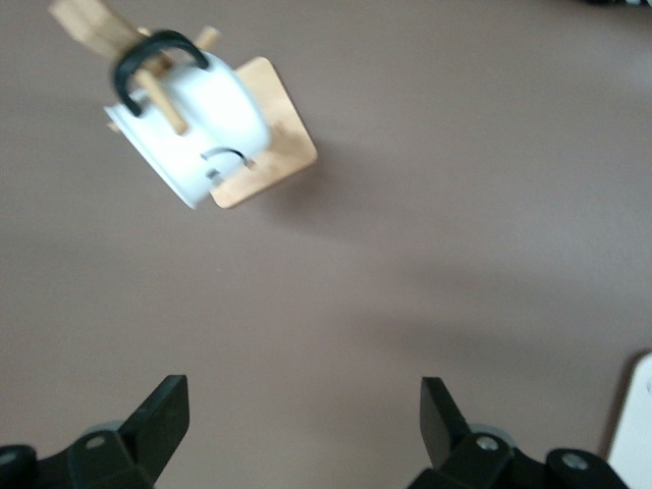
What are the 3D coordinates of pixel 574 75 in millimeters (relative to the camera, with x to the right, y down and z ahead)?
(329, -232, 525)

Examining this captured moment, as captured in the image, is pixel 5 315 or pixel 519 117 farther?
pixel 5 315

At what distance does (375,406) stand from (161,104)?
1.633 ft

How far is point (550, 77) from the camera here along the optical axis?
528mm

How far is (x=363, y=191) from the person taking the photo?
0.559 meters

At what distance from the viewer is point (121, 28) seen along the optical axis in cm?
24.0

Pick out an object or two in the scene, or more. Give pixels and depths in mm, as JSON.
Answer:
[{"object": "cup", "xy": [204, 113], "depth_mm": 274}]

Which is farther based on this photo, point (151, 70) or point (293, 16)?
point (293, 16)

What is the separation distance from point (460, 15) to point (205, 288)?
524 mm

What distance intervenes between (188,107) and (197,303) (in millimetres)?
378

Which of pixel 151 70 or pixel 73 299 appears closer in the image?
pixel 151 70

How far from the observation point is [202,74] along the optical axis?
0.274 m

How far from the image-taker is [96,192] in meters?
0.588

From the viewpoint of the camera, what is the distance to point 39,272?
60.3 centimetres

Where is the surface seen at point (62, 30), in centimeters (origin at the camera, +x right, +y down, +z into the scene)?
(-39.0, -32.0, 57.4)

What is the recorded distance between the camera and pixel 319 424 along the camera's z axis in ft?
1.928

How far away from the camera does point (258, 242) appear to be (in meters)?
0.575

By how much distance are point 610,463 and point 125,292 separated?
2.455ft
